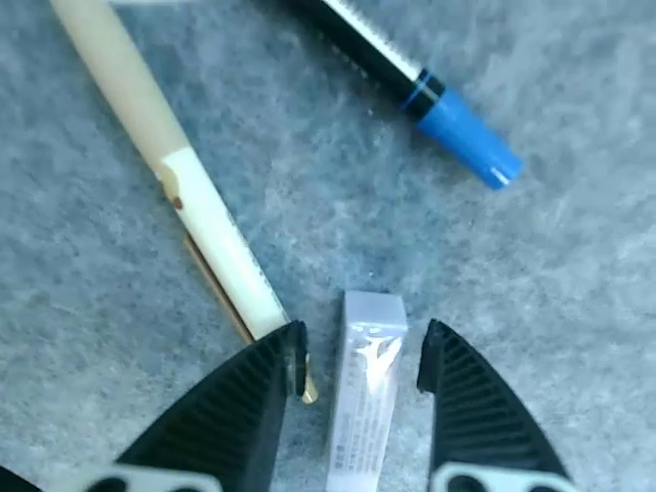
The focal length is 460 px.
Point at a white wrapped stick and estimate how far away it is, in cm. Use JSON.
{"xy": [366, 379], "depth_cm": 12.2}
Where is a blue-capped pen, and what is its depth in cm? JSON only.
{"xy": [451, 128], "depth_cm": 10.3}
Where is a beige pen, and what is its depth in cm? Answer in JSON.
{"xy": [164, 154], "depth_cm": 10.7}
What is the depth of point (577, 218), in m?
0.120
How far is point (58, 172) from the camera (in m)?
0.119
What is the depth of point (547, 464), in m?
0.079
